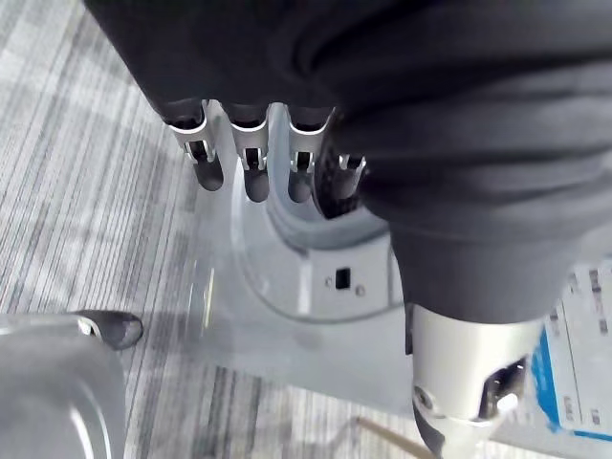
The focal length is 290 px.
[request] Give me the depth of the spot at (171, 394). Report lengths in inches. Reply in plain English.
[reply] 20.1 inches or so.
[request] the spot at (354, 316) further from lens than the spot at (252, 239)
Answer yes or no.
[reply] No.
[request] depth from camera for the spot at (87, 114)
Report lengths in inches. Reply in plain English.
[reply] Its depth is about 20.5 inches.
